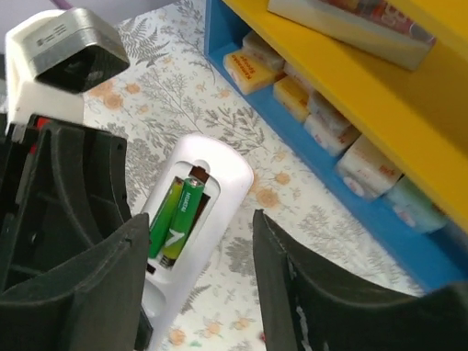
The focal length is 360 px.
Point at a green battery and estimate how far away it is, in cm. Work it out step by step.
Location: (192, 189)
Opposite edges: (168, 267), (196, 178)
Apparent span = sqrt((196 - 168)^2 + (267 - 178)^2) = 93 px
Real span ≈ 4.7 cm
Distance from the camera = focal length * real span / apparent span = 360 * 4.7 / 93 = 18.2 cm
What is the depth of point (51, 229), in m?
0.189
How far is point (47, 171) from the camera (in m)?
0.181
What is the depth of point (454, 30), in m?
0.265
